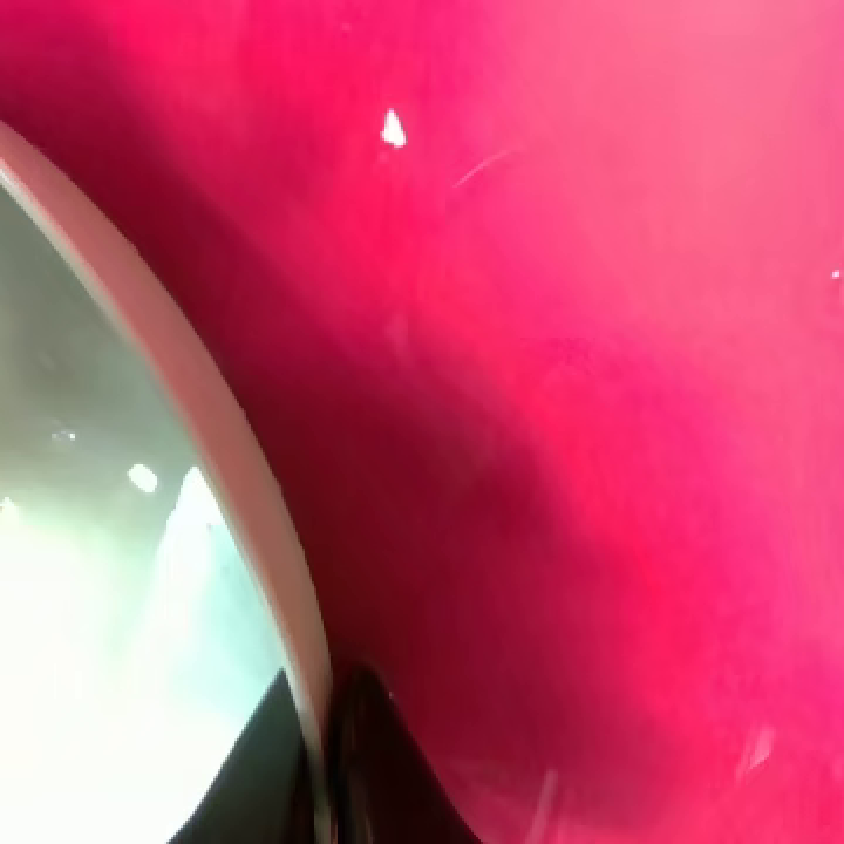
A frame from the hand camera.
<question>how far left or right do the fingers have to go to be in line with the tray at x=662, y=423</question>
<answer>0.032 m to the right</answer>
